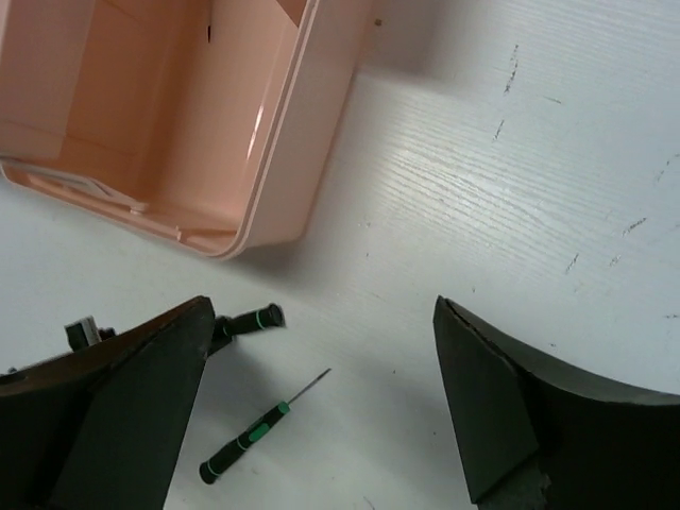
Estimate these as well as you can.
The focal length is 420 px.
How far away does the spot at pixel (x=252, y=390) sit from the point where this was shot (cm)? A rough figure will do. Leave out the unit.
35
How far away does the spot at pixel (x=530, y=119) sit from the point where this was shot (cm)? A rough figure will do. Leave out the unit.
28
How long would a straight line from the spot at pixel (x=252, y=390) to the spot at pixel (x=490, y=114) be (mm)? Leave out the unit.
285
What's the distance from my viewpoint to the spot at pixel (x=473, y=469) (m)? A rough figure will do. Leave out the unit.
0.11
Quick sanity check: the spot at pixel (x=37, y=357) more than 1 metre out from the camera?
No.
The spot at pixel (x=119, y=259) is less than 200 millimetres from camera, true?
No.
